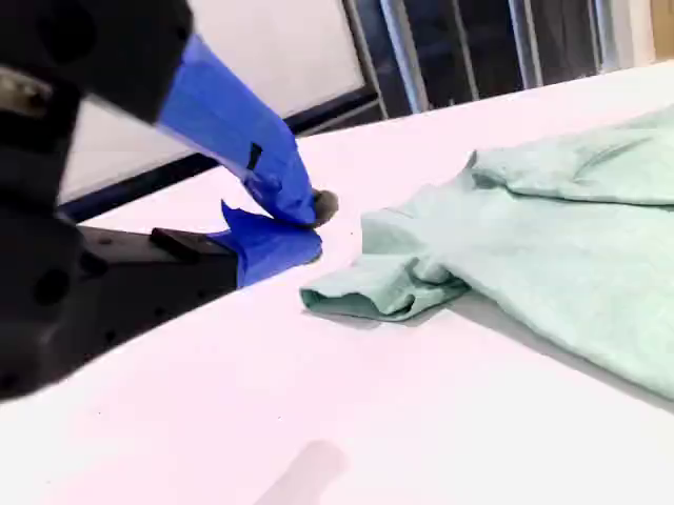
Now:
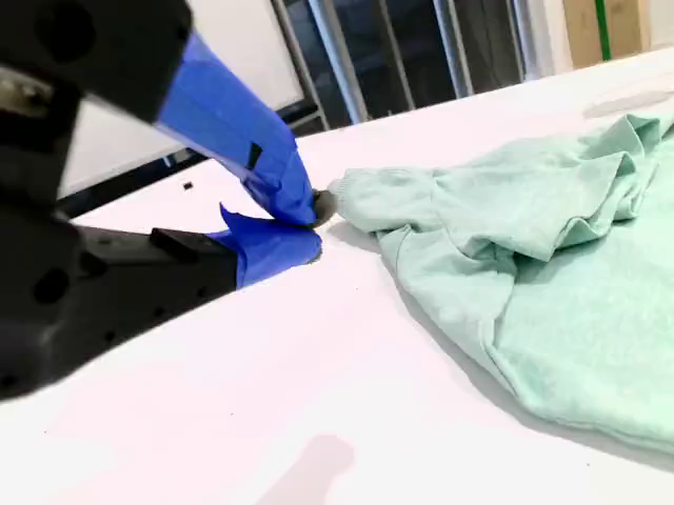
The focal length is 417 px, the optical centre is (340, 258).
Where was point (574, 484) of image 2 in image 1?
out of view
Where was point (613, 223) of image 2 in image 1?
out of view
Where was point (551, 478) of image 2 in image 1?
out of view
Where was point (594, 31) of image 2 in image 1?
out of view
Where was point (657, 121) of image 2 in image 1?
out of view
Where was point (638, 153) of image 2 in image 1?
out of view
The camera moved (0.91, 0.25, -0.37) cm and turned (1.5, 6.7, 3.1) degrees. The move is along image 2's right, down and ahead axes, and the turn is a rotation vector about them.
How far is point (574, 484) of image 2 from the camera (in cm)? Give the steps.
Same point in image 1: out of view, so can't triangulate
Depth by eye ~ 7.8 cm
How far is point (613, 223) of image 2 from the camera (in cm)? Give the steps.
Same point in image 1: out of view, so can't triangulate
Depth by eye ~ 14.8 cm
